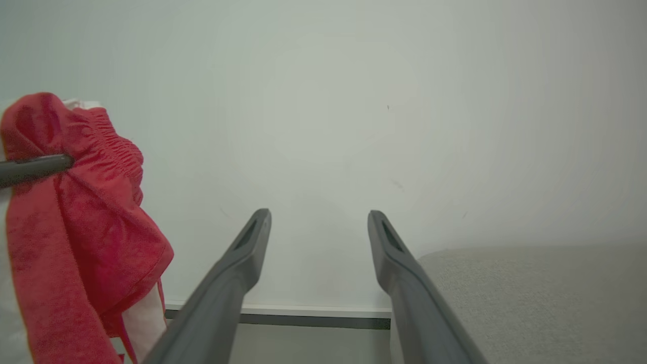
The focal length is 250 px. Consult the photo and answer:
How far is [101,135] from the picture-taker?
0.195 metres

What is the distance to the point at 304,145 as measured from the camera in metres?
0.561

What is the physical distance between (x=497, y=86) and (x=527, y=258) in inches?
13.18

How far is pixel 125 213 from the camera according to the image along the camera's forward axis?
0.641 feet

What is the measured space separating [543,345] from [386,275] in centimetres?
30.5

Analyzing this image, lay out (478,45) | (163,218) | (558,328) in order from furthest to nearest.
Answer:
(163,218) → (478,45) → (558,328)

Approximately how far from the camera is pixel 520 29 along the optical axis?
0.434 meters

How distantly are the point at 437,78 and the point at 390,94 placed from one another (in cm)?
9.6

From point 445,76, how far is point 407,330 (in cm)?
55.1

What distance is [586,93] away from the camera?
45.4cm

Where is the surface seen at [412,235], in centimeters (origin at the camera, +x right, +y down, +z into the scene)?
(22.4, 8.2, 60.9)

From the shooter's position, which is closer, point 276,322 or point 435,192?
point 435,192

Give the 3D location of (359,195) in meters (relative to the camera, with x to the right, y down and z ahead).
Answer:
(0.088, -0.017, 0.588)

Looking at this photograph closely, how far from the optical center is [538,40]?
435 mm

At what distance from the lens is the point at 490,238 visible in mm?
590

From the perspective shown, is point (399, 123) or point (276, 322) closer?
point (399, 123)

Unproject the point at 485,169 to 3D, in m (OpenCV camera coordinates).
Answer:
(0.363, -0.073, 0.535)

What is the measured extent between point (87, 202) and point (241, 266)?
0.191 m

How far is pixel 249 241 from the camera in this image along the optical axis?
8.8 centimetres

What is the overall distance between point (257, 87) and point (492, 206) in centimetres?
59.7

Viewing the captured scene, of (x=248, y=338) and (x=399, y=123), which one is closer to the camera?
(x=399, y=123)

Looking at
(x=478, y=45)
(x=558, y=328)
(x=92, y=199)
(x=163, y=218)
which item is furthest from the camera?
(x=163, y=218)

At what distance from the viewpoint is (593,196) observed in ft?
1.713
